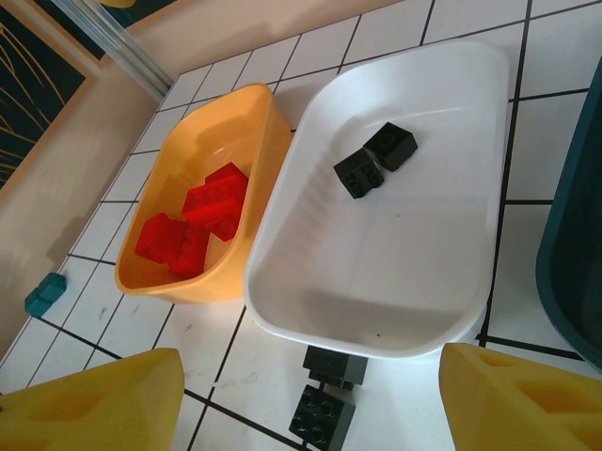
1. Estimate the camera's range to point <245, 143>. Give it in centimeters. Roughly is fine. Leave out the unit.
47
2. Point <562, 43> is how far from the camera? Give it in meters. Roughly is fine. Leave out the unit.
0.31
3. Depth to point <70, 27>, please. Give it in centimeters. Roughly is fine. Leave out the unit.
64
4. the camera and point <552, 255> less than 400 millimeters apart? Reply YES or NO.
YES
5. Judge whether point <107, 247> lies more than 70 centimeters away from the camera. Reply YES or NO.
NO
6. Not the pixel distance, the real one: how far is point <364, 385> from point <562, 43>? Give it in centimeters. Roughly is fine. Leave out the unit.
32
